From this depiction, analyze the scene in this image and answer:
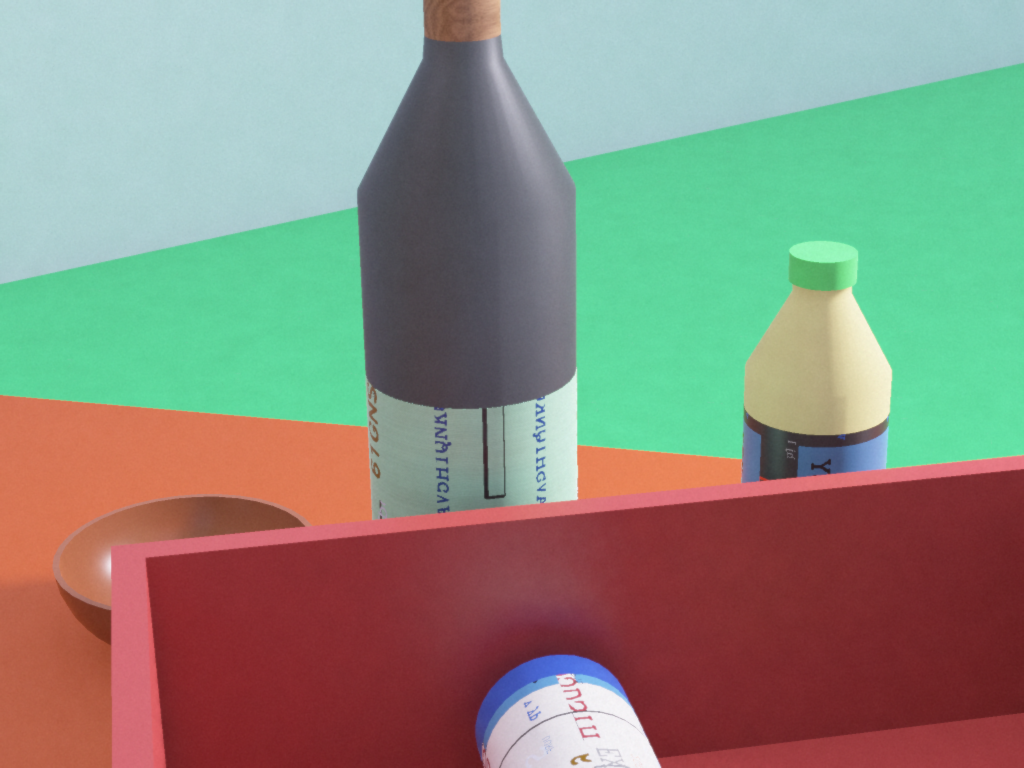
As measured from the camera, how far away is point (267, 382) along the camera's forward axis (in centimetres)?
291.5

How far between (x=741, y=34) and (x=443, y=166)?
3.578m

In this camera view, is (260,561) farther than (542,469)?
No

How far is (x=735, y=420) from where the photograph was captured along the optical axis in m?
2.753

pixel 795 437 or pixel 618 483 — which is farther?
pixel 618 483

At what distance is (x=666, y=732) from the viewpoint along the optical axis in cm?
79.8

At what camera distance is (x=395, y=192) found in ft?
2.434

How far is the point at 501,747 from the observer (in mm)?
727

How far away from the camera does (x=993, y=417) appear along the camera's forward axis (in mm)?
2748

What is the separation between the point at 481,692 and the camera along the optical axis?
0.774m

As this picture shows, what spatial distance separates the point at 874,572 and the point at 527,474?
0.148m

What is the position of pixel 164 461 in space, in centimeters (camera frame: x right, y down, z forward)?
(-19.8, 4.4, 109.4)

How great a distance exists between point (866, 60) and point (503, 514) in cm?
388.3

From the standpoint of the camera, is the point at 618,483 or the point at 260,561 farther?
the point at 618,483

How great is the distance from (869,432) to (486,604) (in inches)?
7.99

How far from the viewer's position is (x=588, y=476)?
1066mm

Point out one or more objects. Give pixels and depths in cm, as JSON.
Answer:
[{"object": "bottle", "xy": [468, 286], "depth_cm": 74.1}]

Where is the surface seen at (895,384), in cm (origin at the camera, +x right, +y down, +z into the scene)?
(57.2, 0.1, 286.8)
